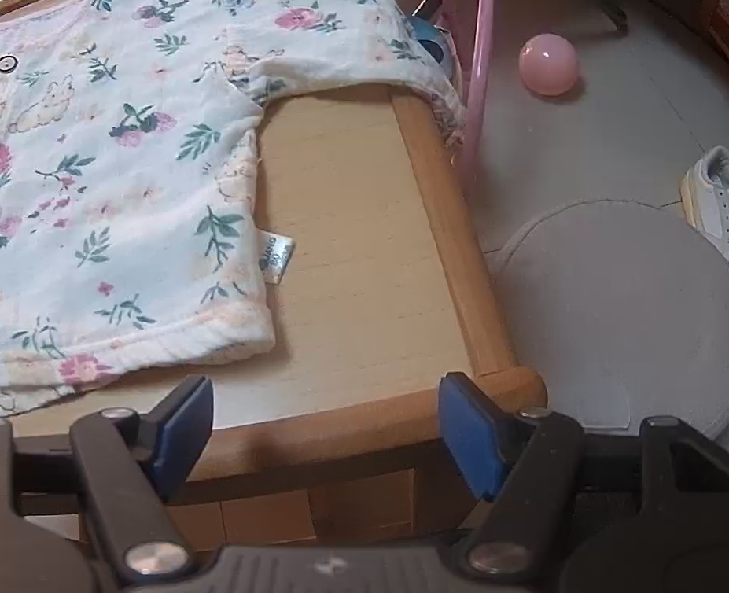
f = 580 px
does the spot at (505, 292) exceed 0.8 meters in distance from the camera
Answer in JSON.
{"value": false}
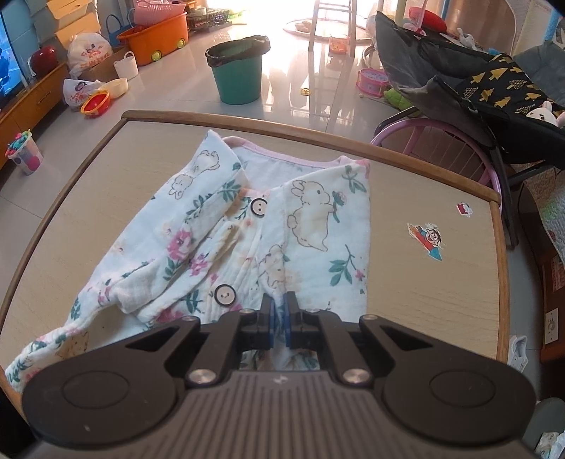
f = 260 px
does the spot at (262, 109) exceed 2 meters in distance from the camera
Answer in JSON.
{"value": false}
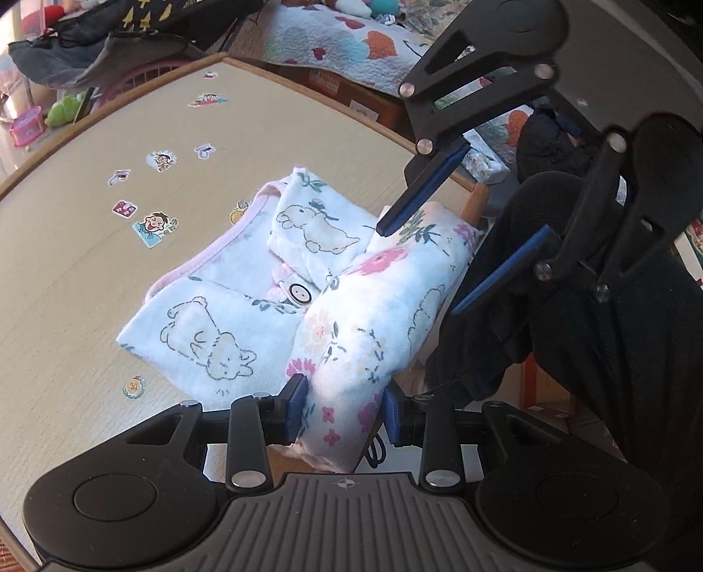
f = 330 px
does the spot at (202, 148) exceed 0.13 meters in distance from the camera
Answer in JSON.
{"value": true}
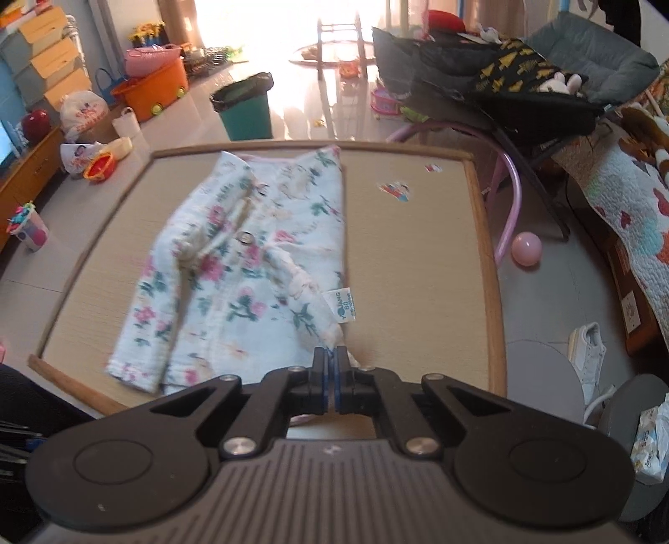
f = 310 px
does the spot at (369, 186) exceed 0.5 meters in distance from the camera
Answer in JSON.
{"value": false}
